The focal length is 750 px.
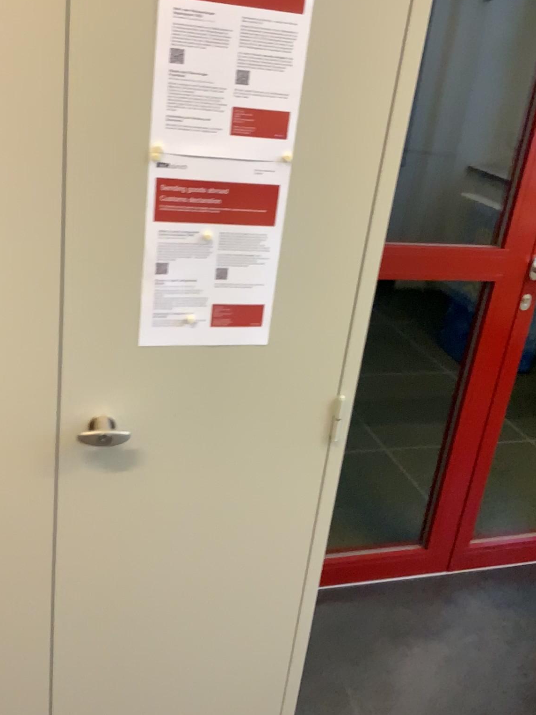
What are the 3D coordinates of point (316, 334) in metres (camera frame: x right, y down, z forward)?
(0.08, -0.04, 1.24)

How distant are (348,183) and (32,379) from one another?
1.85 feet

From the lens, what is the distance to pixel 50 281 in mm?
1073

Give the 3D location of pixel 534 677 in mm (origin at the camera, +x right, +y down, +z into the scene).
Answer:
(738, 886, 2129)

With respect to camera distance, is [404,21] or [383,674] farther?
[383,674]

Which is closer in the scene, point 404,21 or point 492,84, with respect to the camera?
point 404,21

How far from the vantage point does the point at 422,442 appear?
3.23m

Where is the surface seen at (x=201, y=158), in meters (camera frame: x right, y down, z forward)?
(-0.10, -0.28, 1.06)

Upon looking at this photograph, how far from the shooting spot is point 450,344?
14.2 ft

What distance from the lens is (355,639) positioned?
2165mm

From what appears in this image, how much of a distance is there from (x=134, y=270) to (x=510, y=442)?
2689 mm

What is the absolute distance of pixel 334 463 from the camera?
1.37 metres

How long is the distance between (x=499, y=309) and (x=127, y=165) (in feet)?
4.49

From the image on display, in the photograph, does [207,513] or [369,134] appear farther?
[207,513]

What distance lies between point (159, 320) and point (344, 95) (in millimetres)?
434

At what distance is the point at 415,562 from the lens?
240 cm

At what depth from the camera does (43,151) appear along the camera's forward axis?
99 cm

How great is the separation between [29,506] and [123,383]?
26 cm

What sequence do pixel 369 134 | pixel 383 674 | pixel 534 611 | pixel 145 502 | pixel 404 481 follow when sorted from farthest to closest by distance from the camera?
pixel 404 481, pixel 534 611, pixel 383 674, pixel 145 502, pixel 369 134

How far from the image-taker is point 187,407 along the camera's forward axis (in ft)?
4.05

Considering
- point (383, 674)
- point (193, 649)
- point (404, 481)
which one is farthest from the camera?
point (404, 481)

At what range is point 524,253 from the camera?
204 centimetres

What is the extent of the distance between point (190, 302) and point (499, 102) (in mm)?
4040
